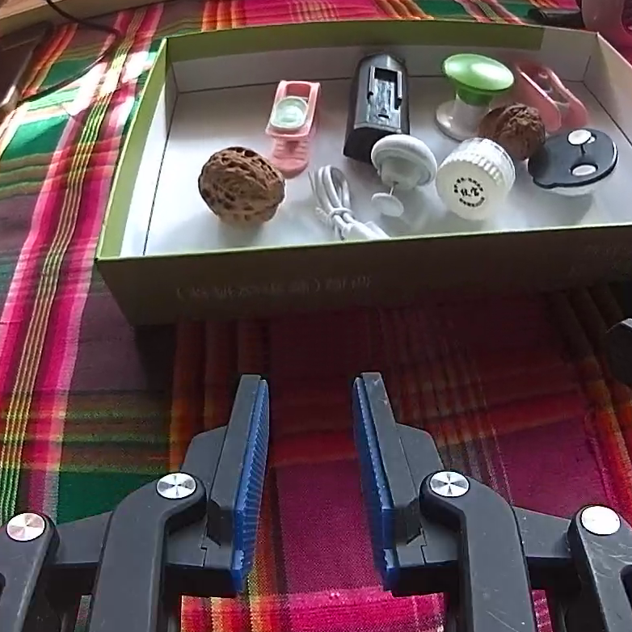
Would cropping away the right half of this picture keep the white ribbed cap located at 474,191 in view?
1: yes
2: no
2
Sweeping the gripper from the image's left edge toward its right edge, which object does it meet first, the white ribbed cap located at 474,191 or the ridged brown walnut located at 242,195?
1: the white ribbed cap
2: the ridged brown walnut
2
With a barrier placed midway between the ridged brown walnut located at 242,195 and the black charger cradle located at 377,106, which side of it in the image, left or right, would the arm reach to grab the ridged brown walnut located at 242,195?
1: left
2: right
1
